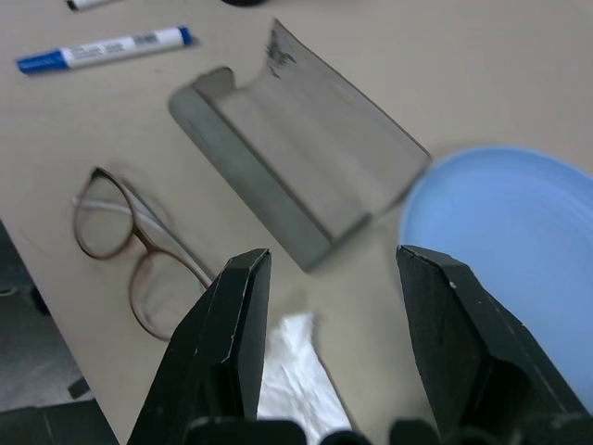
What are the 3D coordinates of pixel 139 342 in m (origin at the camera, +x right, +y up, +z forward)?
(-0.086, -0.067, 0.203)

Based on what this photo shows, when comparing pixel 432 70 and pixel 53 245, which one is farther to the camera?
pixel 432 70

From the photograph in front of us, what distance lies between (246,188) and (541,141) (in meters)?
0.26

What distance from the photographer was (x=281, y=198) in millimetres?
236

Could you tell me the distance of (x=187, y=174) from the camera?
251 millimetres

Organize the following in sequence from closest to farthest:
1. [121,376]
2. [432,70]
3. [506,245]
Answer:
[121,376] < [506,245] < [432,70]

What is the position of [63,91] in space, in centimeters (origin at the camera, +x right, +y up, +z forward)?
(-17.0, 9.8, 26.6)

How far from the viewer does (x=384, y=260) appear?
243 millimetres

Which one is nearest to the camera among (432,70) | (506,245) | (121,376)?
(121,376)

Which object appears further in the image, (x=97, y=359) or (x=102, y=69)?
(x=102, y=69)

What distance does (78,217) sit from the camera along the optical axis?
23.0 centimetres

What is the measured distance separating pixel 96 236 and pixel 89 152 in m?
0.07

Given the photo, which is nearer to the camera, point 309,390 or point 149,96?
point 309,390

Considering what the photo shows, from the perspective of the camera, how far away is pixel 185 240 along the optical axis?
23.2 centimetres

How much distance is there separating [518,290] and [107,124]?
0.31 m

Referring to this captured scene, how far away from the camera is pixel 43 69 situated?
26.7 centimetres

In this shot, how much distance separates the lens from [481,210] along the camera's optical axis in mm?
267

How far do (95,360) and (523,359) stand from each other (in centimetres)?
20.5

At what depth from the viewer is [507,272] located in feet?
0.82

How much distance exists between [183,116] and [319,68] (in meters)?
0.10

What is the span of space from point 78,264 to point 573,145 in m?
0.40

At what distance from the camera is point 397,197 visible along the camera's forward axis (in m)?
0.25

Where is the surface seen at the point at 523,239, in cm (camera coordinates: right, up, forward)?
(16.7, -1.2, 26.2)
